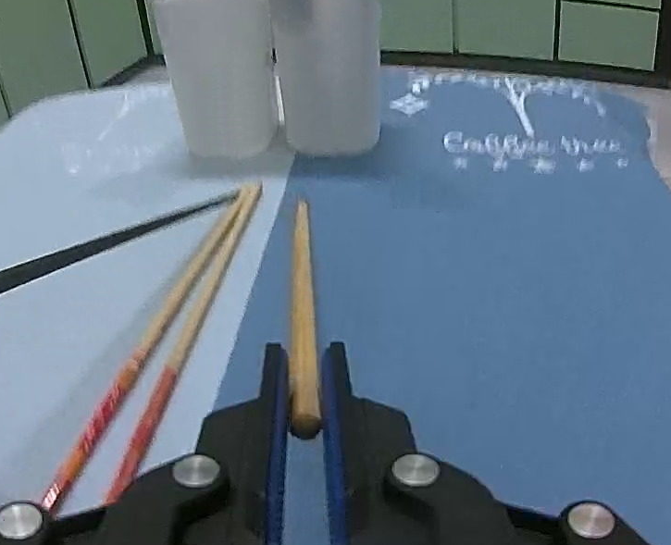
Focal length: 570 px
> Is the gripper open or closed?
It is nearly closed, with only a narrow gap between its jaws.
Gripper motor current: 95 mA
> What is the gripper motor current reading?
95 mA
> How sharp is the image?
Somewhat soft and blurry.
> Can you see whether the spot at pixel (645, 169) or the spot at pixel (160, 405) is farther from the camera?
spot at pixel (645, 169)
> How much farther into the scene does the spot at pixel (67, 139) lie than the spot at pixel (533, 313)? I need it in mm. No need to be exact.
196
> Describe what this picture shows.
A black gripper with blue inner pads has its jaws on either side of a tapered wooden stick over a blue and pale surface, with two red-ended sticks, a dark stick-like object and two white containers nearby.
